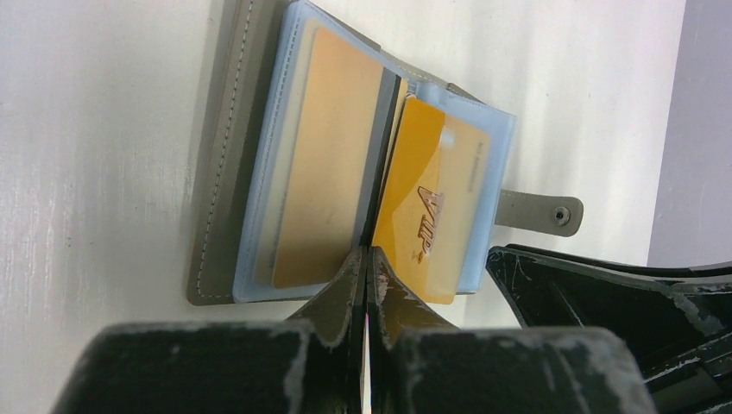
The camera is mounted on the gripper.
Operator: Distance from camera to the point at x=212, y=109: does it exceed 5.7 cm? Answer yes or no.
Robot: yes
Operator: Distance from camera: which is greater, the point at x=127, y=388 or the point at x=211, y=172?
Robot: From the camera's viewpoint, the farther of the point at x=127, y=388 and the point at x=211, y=172 is the point at x=211, y=172.
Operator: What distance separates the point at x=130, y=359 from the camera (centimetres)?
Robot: The estimated depth of the point at x=130, y=359 from the camera is 3.1 cm.
